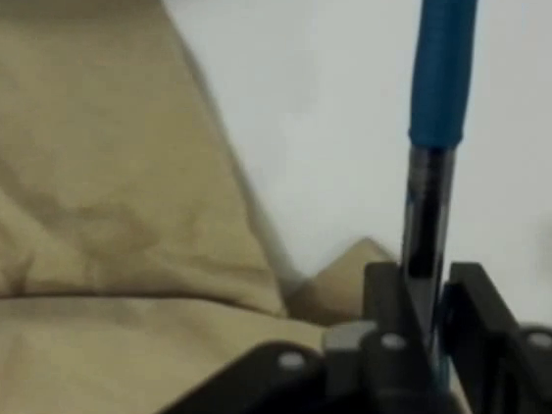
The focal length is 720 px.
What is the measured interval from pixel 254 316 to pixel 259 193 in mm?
44

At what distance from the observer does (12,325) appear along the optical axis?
26.1 cm

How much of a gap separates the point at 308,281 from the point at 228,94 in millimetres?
73

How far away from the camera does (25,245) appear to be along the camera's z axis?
0.828 feet

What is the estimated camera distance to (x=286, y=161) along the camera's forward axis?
233mm

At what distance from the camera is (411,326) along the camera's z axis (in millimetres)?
134

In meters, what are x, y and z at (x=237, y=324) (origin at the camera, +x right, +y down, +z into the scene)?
(-0.013, 0.041, 0.252)

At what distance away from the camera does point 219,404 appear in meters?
0.107

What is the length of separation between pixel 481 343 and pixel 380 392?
0.040m

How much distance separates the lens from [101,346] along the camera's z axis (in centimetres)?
25.8

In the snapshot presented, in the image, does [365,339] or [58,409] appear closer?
[365,339]

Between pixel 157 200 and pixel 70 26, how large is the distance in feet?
0.199

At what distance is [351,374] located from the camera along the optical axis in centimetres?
12.6

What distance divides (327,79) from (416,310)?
9.0 centimetres

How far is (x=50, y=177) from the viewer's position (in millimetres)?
238

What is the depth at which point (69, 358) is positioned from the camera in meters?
0.264

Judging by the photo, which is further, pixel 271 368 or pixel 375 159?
pixel 375 159

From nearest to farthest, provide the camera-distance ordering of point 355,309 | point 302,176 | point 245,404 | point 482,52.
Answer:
point 245,404, point 482,52, point 302,176, point 355,309

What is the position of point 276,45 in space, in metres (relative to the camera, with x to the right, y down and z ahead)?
(0.000, -0.048, 0.216)

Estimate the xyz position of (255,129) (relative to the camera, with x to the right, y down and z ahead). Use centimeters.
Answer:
(-0.6, -2.4, 22.9)

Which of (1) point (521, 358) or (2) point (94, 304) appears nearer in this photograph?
(1) point (521, 358)

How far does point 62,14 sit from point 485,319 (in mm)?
149

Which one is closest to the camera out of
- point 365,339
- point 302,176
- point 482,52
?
point 365,339
